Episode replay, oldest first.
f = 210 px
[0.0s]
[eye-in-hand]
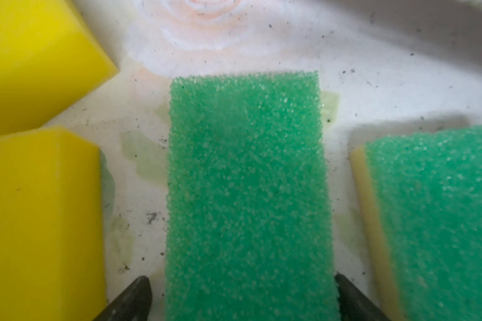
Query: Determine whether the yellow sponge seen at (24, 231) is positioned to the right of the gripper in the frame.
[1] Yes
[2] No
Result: 2
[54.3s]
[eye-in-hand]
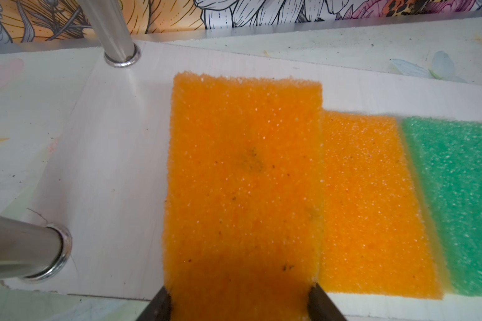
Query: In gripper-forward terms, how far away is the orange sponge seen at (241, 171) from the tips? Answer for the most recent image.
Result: 1.2 centimetres
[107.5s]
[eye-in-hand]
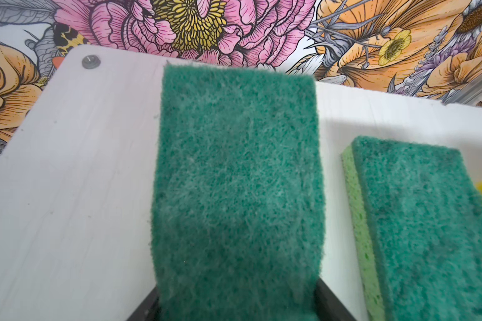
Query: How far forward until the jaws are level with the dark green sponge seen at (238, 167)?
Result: 1.5 centimetres
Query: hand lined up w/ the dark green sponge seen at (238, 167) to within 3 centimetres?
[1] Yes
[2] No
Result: 2
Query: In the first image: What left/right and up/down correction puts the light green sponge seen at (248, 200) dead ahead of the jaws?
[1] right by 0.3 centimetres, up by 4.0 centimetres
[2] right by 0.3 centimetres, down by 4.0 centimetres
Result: 1
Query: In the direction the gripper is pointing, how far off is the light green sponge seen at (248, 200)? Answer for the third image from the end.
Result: 0.8 centimetres
